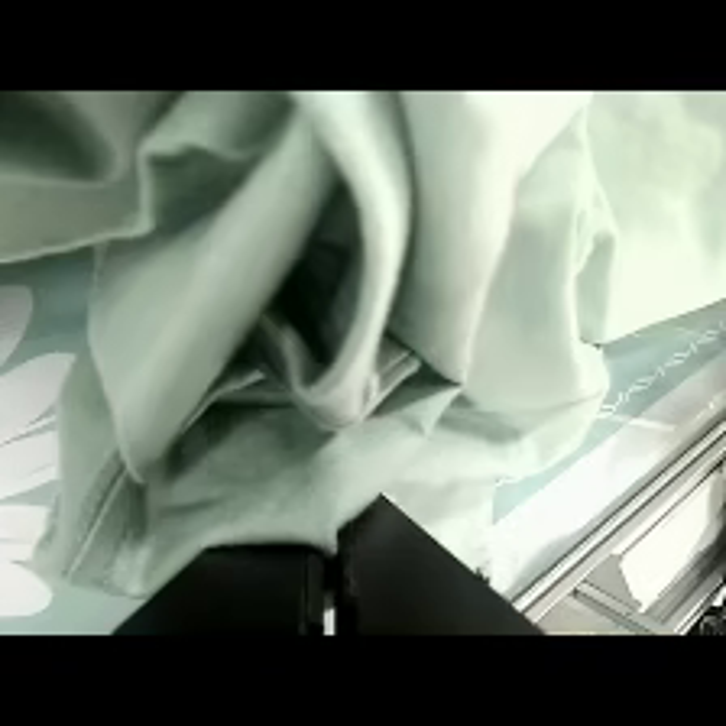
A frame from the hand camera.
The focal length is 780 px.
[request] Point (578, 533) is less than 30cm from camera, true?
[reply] No
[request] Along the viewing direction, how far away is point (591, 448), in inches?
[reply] 14.6
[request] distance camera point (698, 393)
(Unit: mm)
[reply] 439
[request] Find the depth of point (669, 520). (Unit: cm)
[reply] 46.9
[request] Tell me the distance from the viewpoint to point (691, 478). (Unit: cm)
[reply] 47.0
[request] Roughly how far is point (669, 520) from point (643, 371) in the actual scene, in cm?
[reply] 13.5
